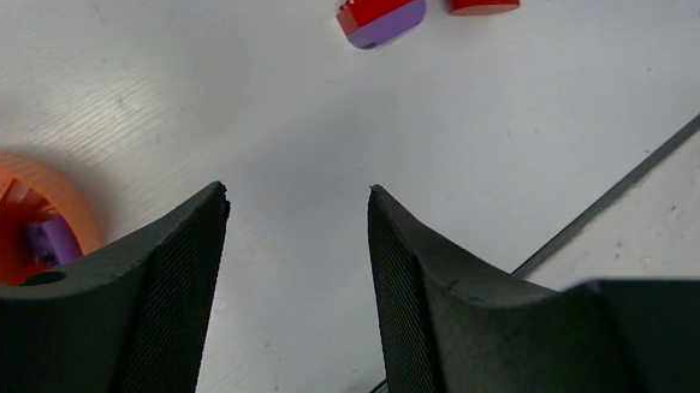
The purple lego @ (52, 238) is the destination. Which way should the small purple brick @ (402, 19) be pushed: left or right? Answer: left
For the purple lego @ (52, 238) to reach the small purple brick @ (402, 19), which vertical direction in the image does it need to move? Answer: up
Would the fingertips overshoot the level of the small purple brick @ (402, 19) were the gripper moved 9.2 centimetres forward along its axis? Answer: no
